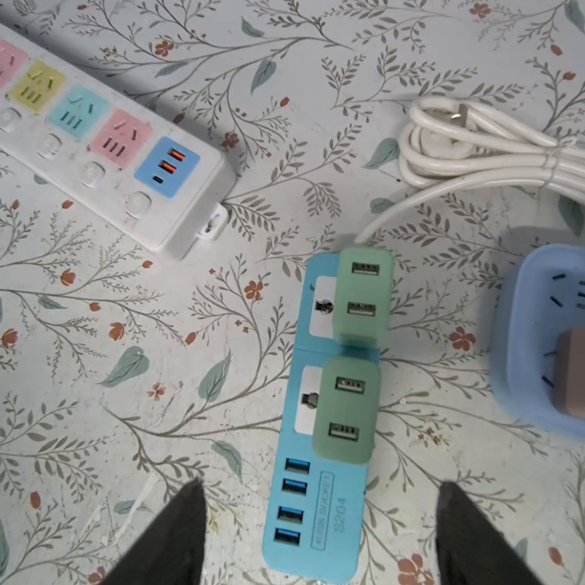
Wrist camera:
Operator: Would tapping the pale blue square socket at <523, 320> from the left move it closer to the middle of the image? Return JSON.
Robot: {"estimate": "no"}
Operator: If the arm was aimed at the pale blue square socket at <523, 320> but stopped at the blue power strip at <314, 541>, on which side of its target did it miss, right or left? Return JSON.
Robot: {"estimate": "left"}
